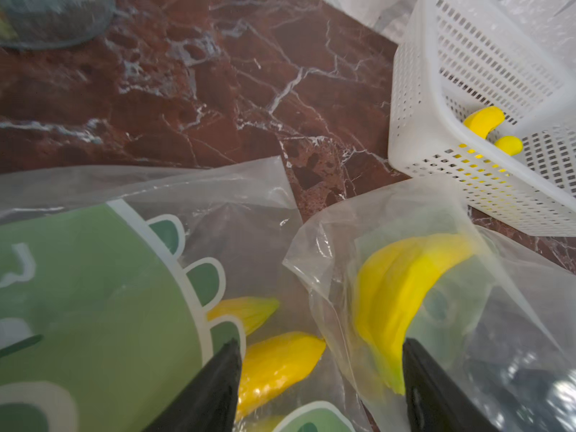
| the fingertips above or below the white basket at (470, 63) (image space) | below |
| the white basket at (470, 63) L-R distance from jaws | 23cm right |
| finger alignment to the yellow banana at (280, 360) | 3cm left, 6cm down |
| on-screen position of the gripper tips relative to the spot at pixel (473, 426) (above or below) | above |
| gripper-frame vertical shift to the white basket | 11cm up |
